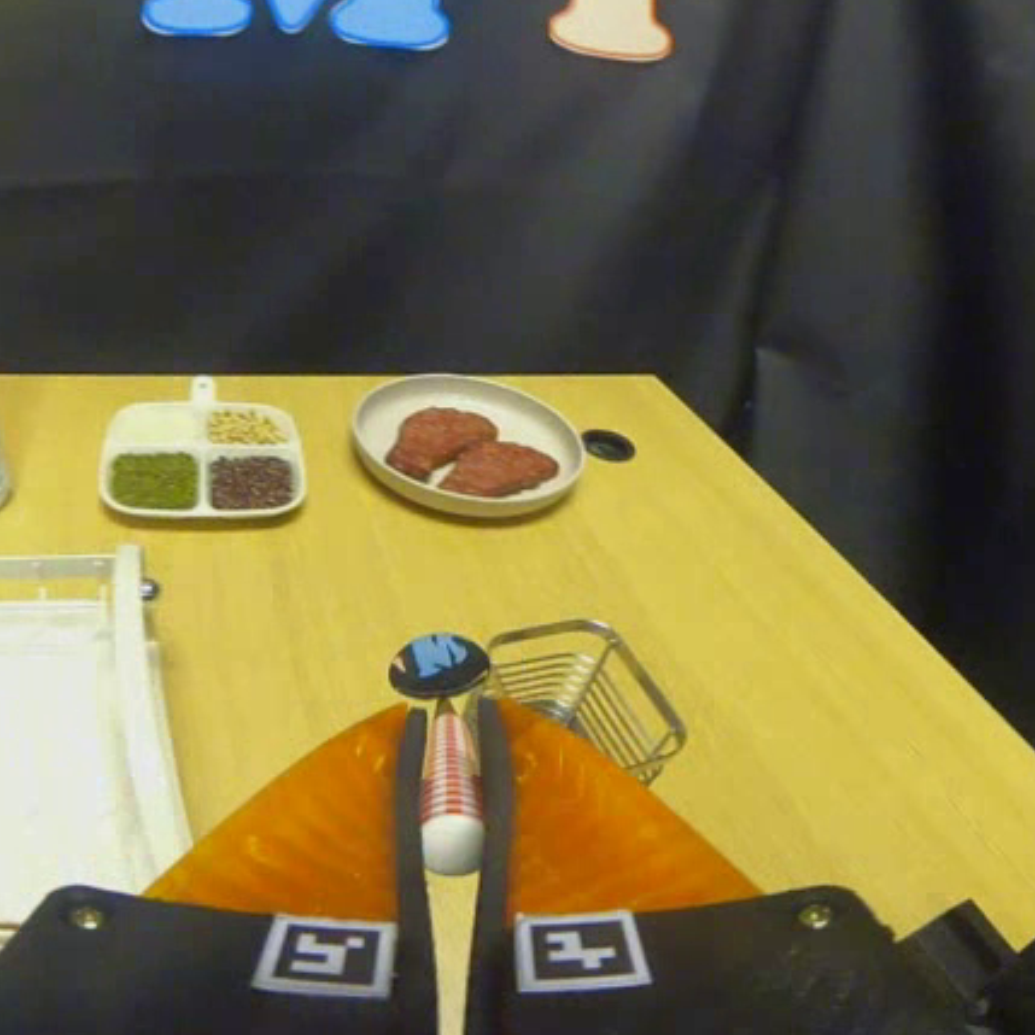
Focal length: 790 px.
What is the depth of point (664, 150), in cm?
95.5
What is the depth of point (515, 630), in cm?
46.8
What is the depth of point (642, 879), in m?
0.08
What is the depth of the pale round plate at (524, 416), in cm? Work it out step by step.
Physical span ≈ 19.5 cm
Edges: (353, 427), (582, 465)
Apparent span = √((582 − 353)² + (465 − 427)²) = 232 px
Depth = focal length × physical span ÷ apparent span = 790 × 19.5 ÷ 232 = 66.4 cm
